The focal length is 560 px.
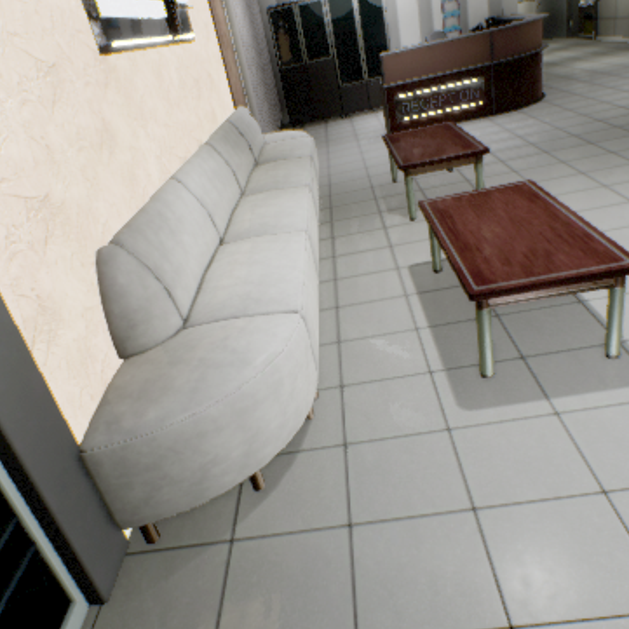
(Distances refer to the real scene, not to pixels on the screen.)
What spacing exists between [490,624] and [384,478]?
772mm

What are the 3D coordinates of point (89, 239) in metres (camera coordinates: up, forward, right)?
(0.35, 2.61, -1.06)

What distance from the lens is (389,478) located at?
244 centimetres

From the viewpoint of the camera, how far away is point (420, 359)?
322cm

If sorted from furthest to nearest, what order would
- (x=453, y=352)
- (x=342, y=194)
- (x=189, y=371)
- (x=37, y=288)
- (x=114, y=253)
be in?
(x=342, y=194), (x=453, y=352), (x=114, y=253), (x=189, y=371), (x=37, y=288)

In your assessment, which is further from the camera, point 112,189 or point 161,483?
point 112,189

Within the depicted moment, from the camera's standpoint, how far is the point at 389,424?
2768mm

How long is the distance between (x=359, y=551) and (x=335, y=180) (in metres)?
5.81

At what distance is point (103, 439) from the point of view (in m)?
2.09

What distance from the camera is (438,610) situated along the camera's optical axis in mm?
1853

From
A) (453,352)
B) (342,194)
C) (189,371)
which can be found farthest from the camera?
(342,194)

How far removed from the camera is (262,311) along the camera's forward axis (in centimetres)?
278

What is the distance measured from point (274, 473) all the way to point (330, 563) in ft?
1.98

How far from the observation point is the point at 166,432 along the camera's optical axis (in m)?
2.11

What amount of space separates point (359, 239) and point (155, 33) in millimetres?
2323

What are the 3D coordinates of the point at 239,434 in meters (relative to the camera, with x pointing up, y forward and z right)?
(-0.50, 2.27, -0.31)

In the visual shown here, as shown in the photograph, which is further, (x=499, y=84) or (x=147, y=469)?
(x=499, y=84)

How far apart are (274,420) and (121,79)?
2337 mm

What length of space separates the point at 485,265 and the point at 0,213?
7.24 ft

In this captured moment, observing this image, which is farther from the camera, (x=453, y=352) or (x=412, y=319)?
(x=412, y=319)

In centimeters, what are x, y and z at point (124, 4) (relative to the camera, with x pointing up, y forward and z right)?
(183, 337, -113)

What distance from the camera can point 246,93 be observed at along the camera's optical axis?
800cm

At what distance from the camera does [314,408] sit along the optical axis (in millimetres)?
3005
